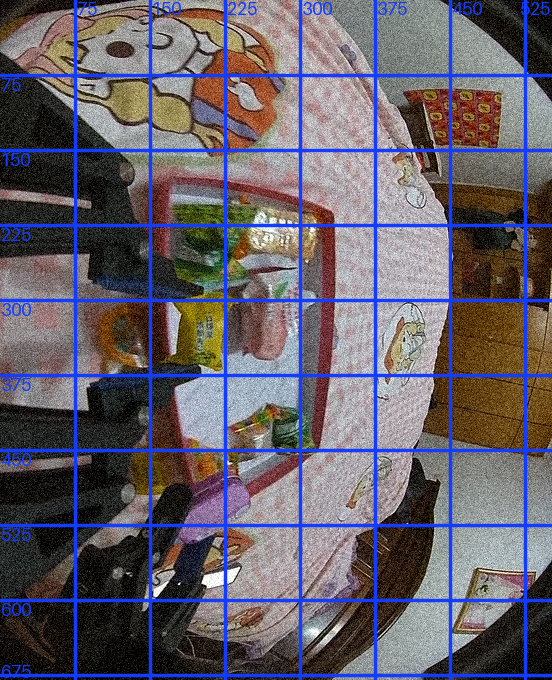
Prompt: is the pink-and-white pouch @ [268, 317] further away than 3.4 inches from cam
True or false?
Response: True

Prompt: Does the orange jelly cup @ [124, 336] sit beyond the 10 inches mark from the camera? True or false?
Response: False

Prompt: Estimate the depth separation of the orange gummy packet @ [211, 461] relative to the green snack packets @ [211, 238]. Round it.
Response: 2 inches

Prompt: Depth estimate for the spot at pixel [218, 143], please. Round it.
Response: 6 inches

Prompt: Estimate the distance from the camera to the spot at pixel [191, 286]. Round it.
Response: 4 inches

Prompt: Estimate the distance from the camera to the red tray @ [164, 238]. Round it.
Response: 5 inches

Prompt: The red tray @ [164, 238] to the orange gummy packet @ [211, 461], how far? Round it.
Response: 7 inches

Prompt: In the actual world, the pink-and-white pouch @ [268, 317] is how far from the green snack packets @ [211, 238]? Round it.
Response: 3 inches

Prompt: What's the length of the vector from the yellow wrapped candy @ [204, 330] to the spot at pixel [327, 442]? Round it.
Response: 16 inches

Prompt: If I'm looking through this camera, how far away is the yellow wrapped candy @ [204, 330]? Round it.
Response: 4 inches

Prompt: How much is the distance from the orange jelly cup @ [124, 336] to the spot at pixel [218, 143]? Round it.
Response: 6 inches

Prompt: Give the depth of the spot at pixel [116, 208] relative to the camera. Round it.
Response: 3 inches

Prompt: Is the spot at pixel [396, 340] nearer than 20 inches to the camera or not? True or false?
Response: False

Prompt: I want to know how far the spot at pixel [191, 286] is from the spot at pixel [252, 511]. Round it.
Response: 12 inches

